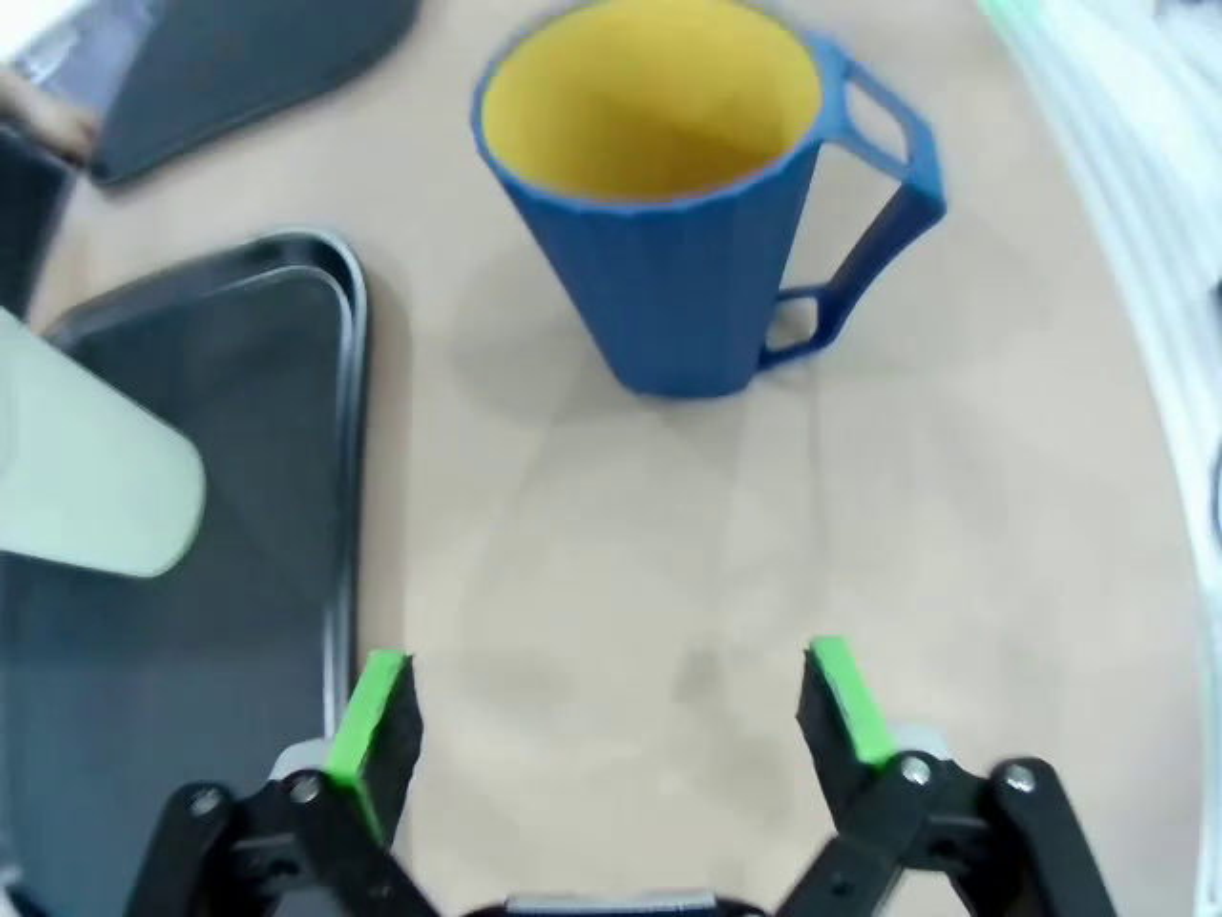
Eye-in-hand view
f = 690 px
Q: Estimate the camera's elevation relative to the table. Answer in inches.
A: It's 8.7 inches up.
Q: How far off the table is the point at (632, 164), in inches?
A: Its height is 2.5 inches.
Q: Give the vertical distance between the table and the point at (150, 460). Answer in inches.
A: Its height is 1.5 inches.
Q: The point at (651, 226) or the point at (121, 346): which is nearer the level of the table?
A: It's the point at (121, 346).
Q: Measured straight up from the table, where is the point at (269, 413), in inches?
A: Its height is 0.0 inches.
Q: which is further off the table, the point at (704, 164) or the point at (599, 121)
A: It's the point at (599, 121).
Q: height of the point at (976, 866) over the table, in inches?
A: Its height is 4.4 inches.
